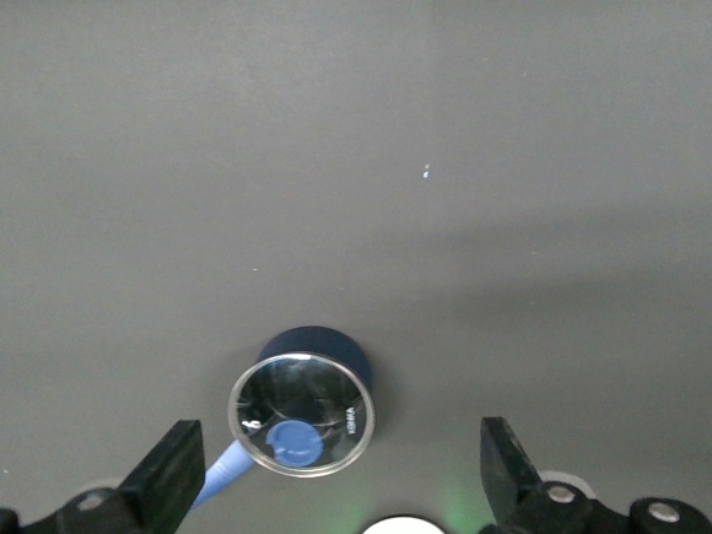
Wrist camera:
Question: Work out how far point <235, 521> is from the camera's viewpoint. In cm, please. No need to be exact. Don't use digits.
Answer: seventy-two centimetres

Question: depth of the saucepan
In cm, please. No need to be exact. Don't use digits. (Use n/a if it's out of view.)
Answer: fifty-five centimetres

